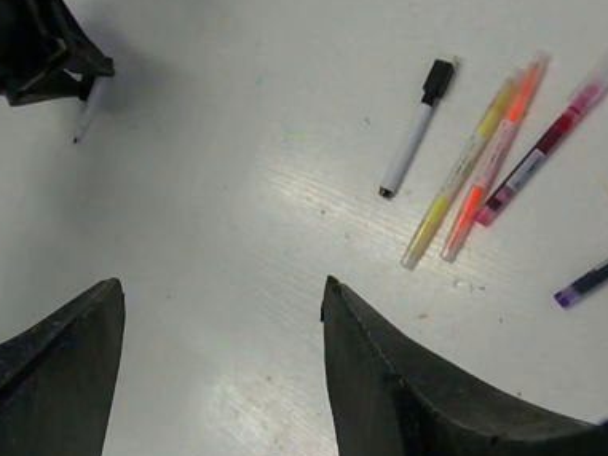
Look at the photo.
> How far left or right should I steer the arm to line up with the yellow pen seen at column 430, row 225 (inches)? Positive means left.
-5.1
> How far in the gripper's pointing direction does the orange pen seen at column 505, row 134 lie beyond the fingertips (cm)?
22.8
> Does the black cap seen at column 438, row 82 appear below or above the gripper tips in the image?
above
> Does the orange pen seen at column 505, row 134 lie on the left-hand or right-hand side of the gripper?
right
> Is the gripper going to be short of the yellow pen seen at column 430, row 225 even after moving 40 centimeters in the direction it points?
no
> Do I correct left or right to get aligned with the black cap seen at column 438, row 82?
right
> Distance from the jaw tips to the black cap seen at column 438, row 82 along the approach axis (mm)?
275
